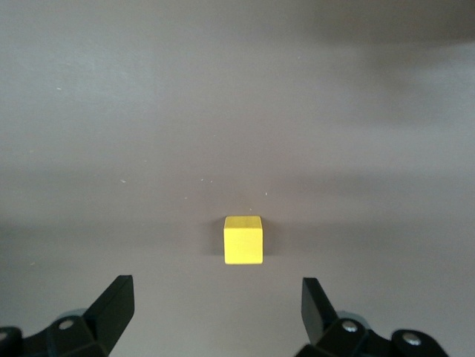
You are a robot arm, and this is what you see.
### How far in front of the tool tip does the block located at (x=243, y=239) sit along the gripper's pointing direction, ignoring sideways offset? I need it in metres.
0.197 metres

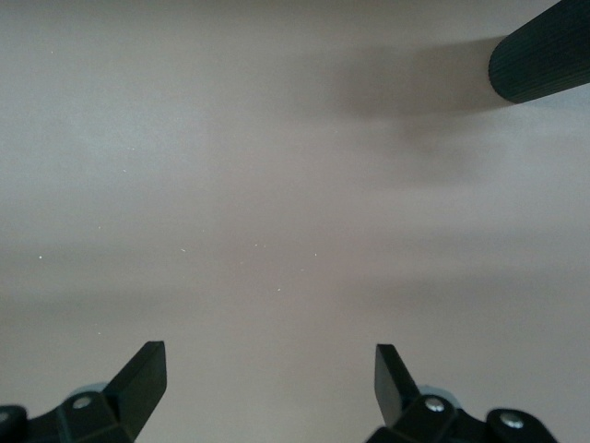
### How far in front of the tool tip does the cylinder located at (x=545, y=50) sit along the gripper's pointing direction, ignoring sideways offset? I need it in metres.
0.229 metres

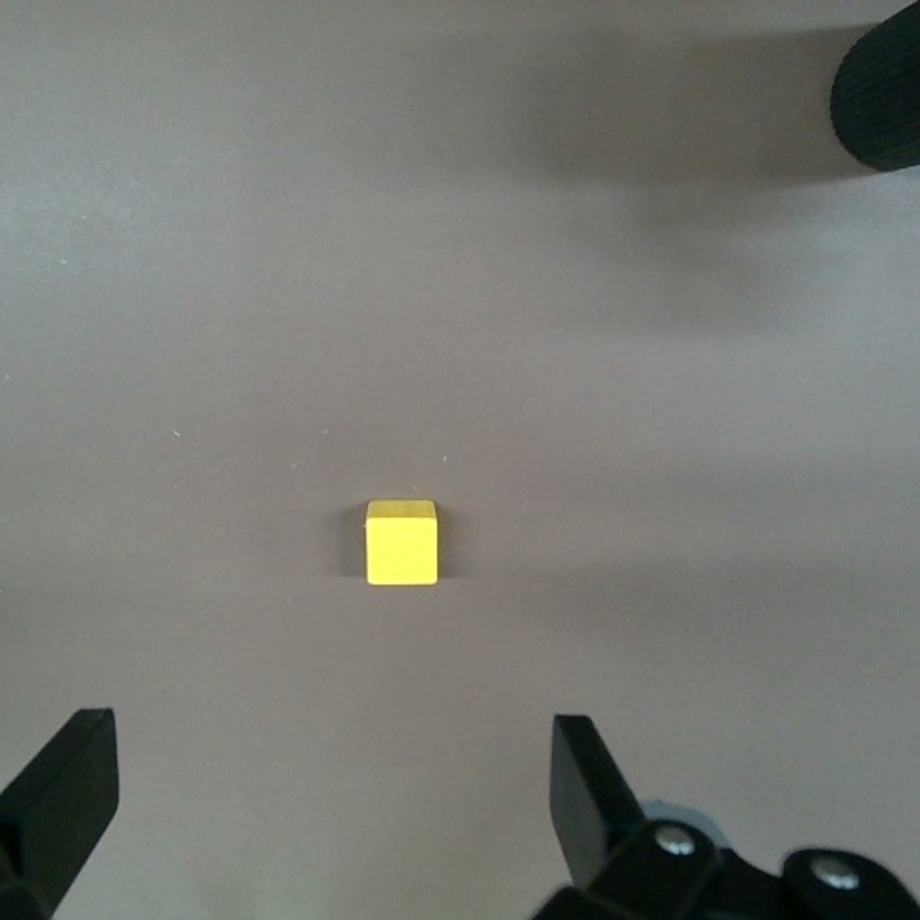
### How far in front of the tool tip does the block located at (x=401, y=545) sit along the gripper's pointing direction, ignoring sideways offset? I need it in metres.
0.350 metres

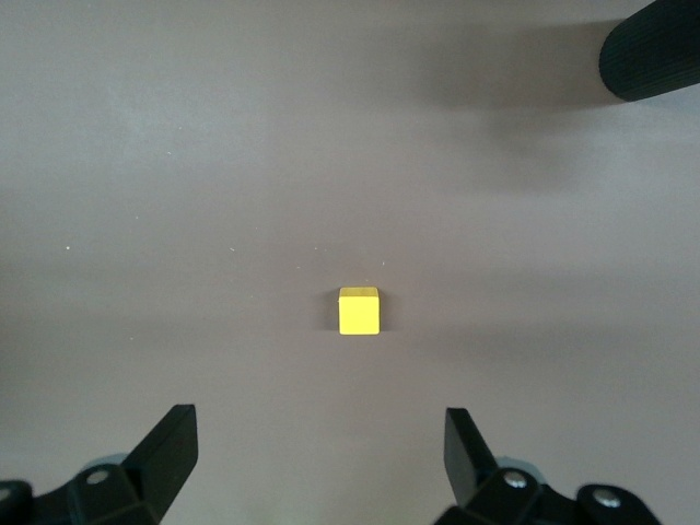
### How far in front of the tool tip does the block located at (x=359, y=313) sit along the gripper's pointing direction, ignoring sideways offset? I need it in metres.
0.354 metres

